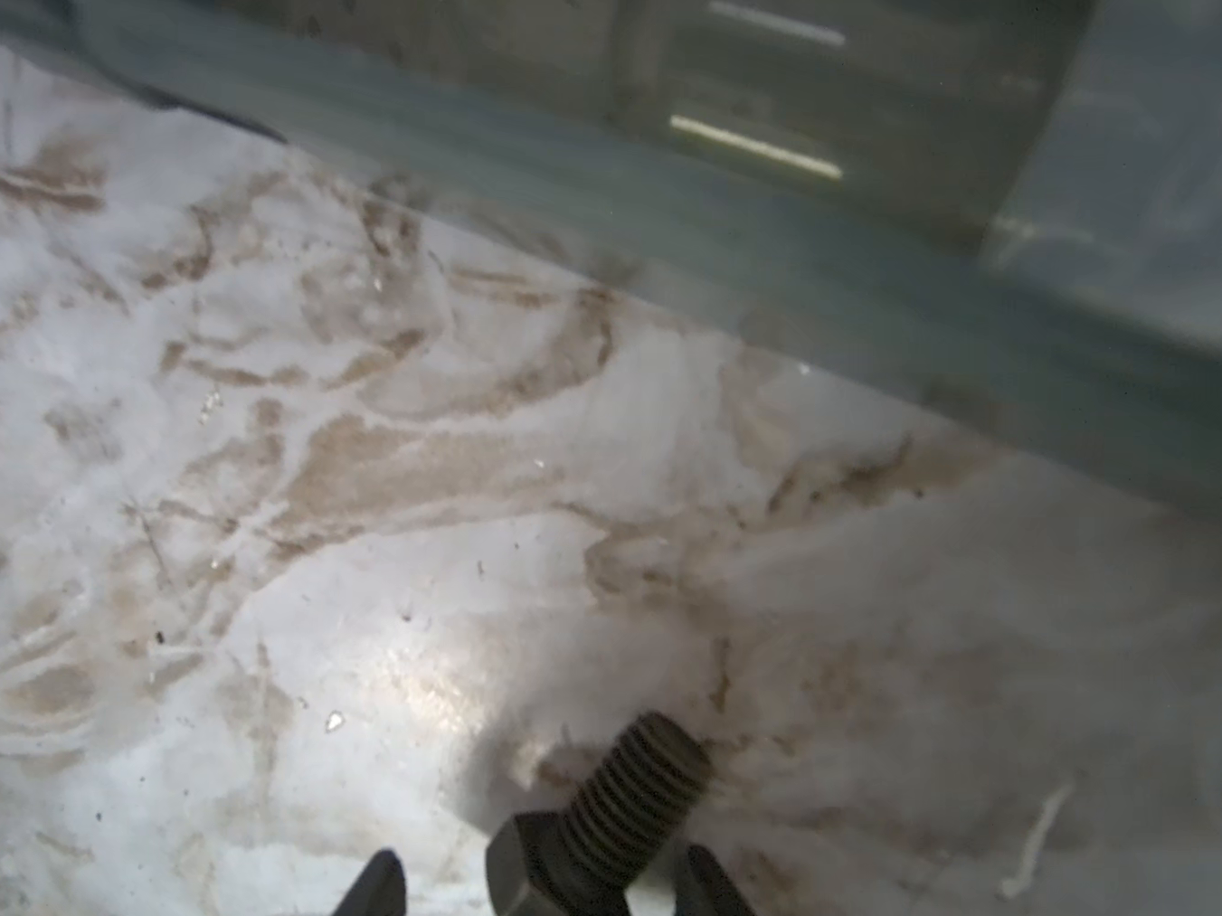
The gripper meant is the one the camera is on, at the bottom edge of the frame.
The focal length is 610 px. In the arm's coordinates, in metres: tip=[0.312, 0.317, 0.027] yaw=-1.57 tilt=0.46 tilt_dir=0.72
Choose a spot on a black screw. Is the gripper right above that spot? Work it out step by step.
Black screw: at (588, 841)
Spot straight below the gripper: (544, 882)
Gap right in the picture ≈ 0.008 m
Gap up in the picture ≈ 0.011 m
Picture right, in the arm's axes = (cos(yaw), sin(yaw)) = (cos(-1.57), sin(-1.57)) = (0.001, -1.000)
Picture up, in the arm's axes = (-sin(yaw), cos(yaw)) = (1.000, 0.001)
Move = gap right × picture right + gap up × picture up = 0.008 × (0.001, -1.000) + 0.011 × (1.000, 0.001) = (0.011, -0.008) m
Target = tip + move = (0.312, 0.317) + (0.011, -0.008) = (0.323, 0.309) m
Distance to move = √(0.011² + (-0.008)²) = 0.014 m
Lined up (within 0.02 m)? 0.014 < 0.02, so yes
